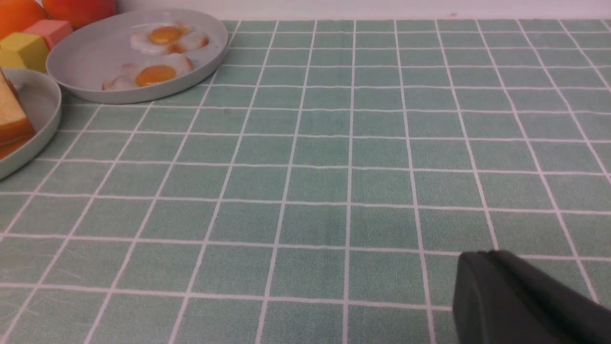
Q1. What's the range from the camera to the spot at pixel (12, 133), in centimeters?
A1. 34.6cm or so.

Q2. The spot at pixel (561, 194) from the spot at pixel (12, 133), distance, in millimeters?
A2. Roughly 421mm.

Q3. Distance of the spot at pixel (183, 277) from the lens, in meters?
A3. 0.275m from the camera.

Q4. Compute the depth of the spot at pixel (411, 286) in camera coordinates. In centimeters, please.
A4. I'd say 26.3cm.

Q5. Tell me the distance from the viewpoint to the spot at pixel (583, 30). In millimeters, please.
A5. The camera is 495mm from the spot at pixel (583, 30).

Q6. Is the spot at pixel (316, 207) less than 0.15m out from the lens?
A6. Nope.

